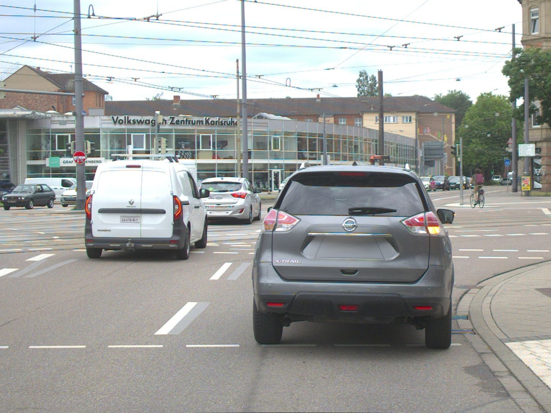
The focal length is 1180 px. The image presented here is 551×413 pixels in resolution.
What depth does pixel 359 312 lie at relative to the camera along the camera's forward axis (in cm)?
977

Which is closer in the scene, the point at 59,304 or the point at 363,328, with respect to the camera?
the point at 363,328

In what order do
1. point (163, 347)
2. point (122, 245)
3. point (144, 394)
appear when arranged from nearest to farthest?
1. point (144, 394)
2. point (163, 347)
3. point (122, 245)

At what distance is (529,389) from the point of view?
893 centimetres

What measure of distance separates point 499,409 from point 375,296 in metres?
2.02

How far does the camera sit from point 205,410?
25.9 feet

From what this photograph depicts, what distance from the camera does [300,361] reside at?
10173mm

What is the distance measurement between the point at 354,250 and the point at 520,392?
74.1 inches

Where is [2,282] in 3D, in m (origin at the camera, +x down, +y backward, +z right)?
(1.10, -17.20, -3.97)

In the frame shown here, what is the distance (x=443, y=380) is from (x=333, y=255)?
139 cm

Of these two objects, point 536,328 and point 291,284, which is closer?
point 291,284

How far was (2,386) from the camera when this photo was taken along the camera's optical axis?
8.78 metres

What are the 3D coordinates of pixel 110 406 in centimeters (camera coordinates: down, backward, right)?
(134, -795, -111)

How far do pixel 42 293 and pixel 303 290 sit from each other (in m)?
6.84

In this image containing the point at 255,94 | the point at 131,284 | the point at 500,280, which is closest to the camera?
the point at 131,284

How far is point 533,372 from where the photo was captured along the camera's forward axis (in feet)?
31.7

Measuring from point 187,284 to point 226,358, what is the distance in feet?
22.9

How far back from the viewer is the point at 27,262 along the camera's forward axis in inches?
798

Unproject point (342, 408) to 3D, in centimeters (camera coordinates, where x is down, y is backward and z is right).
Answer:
(139, -817, 46)

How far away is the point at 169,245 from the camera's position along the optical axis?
791 inches

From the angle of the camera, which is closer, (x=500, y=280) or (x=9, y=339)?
(x=9, y=339)

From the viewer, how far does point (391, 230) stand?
32.0ft

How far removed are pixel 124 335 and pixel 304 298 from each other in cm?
274
